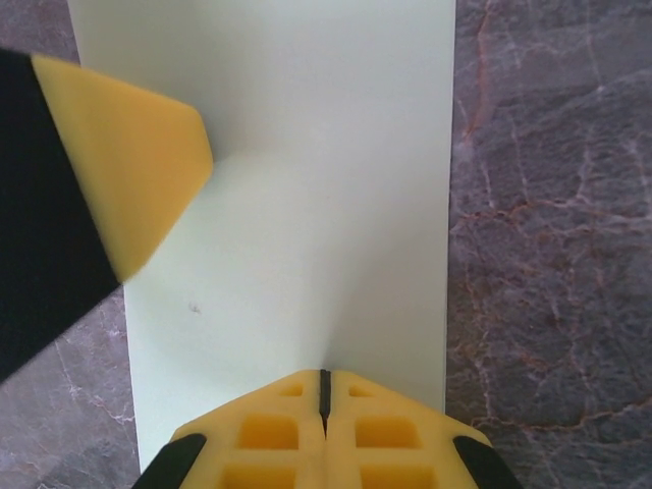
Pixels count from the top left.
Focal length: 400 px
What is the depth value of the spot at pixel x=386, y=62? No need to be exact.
I'd estimate 3 in.
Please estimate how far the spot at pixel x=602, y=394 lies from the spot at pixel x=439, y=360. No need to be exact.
It comes to 1 in.
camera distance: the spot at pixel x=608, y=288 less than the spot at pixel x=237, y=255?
yep
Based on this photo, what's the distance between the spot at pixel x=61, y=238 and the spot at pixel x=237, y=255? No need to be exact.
They're about 2 in apart.
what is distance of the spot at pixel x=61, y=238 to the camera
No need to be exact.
Roughly 2 in.
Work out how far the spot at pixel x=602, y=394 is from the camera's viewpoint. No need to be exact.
Estimated at 3 in.
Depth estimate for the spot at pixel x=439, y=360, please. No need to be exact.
Roughly 3 in.
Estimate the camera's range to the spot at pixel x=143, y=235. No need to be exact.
Somewhere near 3 in.
